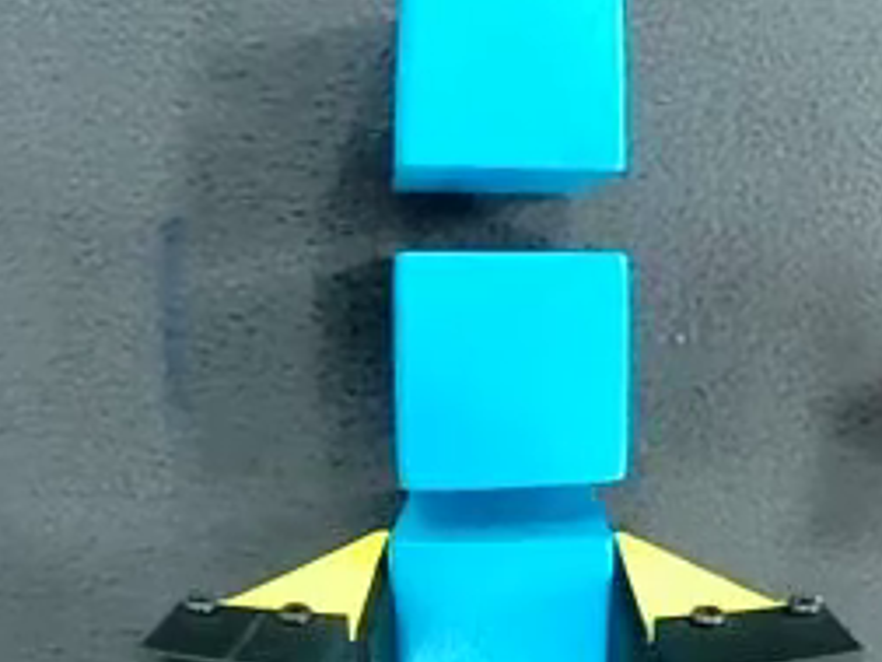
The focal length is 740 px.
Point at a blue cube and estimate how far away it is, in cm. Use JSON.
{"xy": [509, 29], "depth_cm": 9.1}
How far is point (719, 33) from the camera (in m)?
0.13
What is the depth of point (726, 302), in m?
0.13
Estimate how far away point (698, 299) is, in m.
0.12
